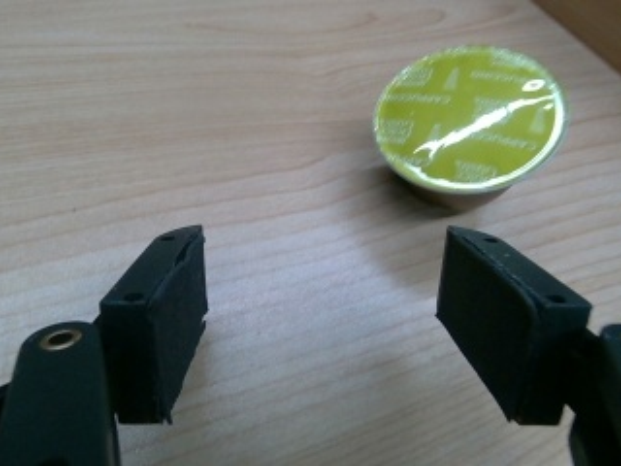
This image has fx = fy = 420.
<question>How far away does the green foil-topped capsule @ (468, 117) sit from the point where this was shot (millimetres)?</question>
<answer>124 millimetres</answer>
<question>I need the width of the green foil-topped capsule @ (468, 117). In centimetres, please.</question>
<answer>5.2 centimetres</answer>
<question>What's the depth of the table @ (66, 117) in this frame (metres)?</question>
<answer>0.155 metres</answer>
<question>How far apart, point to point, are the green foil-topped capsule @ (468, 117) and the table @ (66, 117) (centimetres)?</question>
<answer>13.9 centimetres</answer>
